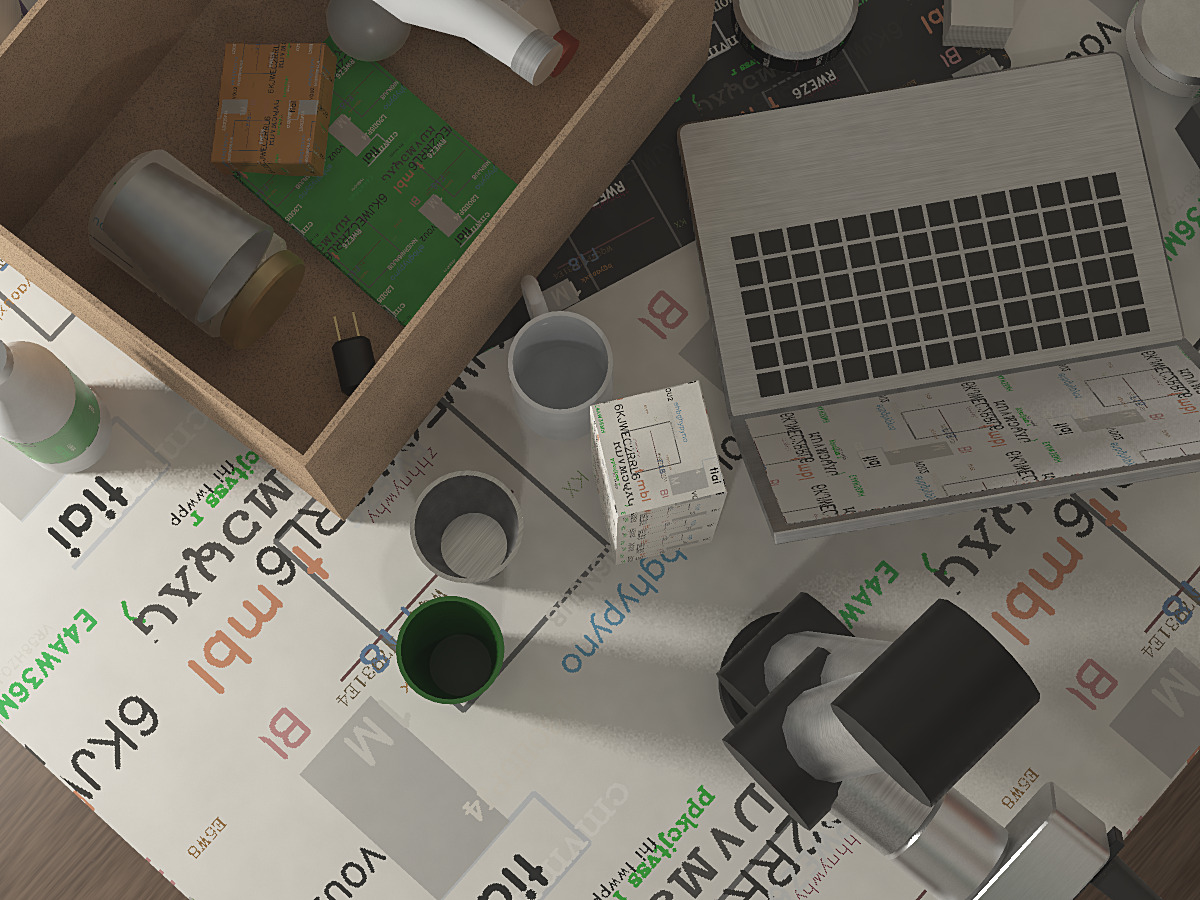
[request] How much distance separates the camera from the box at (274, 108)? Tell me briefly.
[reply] Approximately 163cm.
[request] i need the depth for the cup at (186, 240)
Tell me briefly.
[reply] Roughly 150cm from the viewpoint.
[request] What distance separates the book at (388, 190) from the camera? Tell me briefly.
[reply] Around 164cm.
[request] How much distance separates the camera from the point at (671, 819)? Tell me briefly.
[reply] Somewhere near 159cm.
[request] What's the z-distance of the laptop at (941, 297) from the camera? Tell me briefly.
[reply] 164cm from the camera.
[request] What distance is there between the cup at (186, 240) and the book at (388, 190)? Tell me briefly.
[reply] About 19cm apart.
